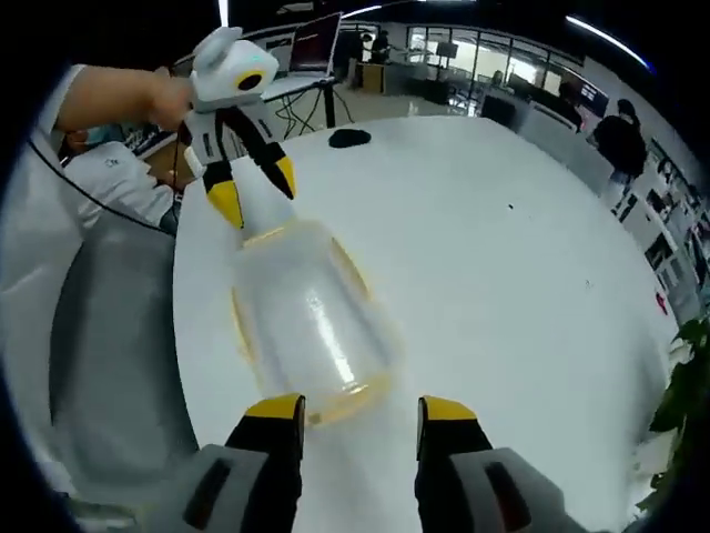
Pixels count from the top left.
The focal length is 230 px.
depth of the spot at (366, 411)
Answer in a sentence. From the viewpoint of this photo, the spot at (366, 411) is 7.9 in away.
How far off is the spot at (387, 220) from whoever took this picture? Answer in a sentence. From where the picture was taken, the spot at (387, 220) is about 13.2 in away.
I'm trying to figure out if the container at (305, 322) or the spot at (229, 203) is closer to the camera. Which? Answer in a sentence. For the container at (305, 322) versus the spot at (229, 203), closer to the camera is the spot at (229, 203).
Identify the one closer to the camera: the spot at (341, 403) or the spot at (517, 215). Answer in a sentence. The nearer to the camera, of the spot at (341, 403) and the spot at (517, 215), is the spot at (341, 403).
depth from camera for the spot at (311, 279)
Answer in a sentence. The distance from the camera to the spot at (311, 279) comes out to 11.2 in.
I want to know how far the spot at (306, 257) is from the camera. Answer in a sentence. The estimated depth of the spot at (306, 257) from the camera is 11.9 in.
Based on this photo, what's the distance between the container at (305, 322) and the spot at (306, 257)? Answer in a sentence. A straight line from the container at (305, 322) to the spot at (306, 257) would be 3.7 in long.
